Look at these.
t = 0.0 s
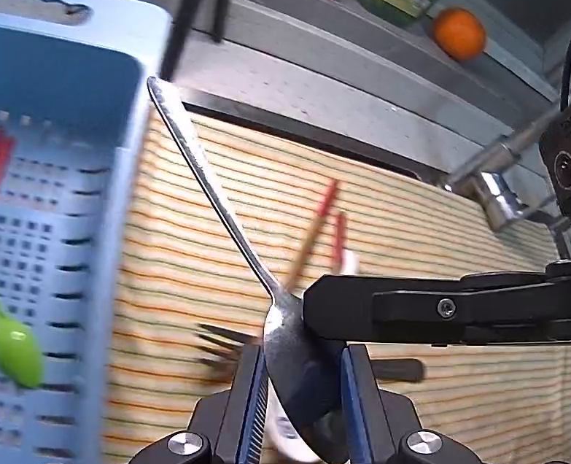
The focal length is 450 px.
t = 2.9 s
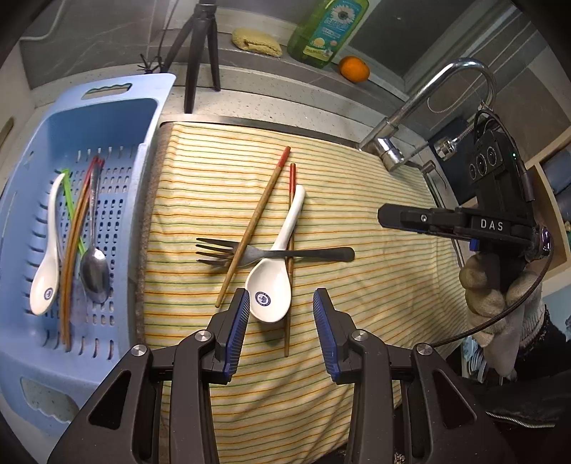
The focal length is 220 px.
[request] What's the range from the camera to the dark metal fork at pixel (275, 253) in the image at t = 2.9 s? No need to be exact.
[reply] approximately 211 mm
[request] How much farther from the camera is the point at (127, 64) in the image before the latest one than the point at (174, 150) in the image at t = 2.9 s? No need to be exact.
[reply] 43 mm
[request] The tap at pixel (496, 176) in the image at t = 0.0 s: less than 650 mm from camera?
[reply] yes
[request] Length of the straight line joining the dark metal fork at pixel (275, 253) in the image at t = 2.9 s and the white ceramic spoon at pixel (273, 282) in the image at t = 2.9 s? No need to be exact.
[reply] approximately 30 mm
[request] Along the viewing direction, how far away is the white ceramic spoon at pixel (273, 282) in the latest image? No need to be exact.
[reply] approximately 197 mm
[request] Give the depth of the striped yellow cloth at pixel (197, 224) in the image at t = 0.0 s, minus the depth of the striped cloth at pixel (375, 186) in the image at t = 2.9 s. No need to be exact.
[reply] -50 mm
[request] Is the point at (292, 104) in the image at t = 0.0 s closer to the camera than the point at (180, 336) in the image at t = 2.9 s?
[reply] no
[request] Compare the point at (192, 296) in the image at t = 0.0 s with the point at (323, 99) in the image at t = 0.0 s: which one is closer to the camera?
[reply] the point at (192, 296) in the image at t = 0.0 s
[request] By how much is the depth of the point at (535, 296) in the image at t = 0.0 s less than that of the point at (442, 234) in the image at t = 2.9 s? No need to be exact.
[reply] 47 mm
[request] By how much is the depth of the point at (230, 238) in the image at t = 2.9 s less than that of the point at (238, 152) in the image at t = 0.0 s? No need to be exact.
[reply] 122 mm
